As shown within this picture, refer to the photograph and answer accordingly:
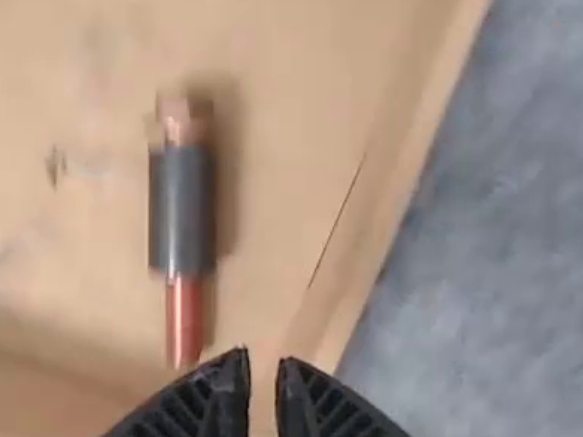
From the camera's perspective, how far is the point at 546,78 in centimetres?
19.4

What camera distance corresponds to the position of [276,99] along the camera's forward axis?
0.638 feet

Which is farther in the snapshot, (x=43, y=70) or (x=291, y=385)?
(x=43, y=70)

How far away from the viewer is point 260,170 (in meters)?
0.195

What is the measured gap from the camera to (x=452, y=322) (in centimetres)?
19.6

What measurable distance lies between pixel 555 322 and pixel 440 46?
0.296 feet

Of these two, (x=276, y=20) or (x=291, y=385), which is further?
(x=276, y=20)

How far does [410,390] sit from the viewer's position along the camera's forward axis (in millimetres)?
197

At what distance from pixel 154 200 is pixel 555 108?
0.117 meters

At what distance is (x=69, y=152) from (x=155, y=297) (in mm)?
47

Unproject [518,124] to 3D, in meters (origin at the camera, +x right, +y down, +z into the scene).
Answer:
(0.065, -0.027, 0.194)

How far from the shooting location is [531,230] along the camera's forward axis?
7.67 inches

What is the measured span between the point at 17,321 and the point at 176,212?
0.185 ft

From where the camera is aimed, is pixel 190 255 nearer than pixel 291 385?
No

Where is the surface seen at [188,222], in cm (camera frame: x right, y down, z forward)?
(-2.8, 0.1, 18.4)

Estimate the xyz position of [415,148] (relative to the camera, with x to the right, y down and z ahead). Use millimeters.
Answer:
(30, -17, 160)

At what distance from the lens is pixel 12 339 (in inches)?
7.61

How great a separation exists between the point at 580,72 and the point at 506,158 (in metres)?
0.032

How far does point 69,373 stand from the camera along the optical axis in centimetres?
19.2

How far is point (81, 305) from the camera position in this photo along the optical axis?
19.2cm

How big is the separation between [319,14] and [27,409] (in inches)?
5.16
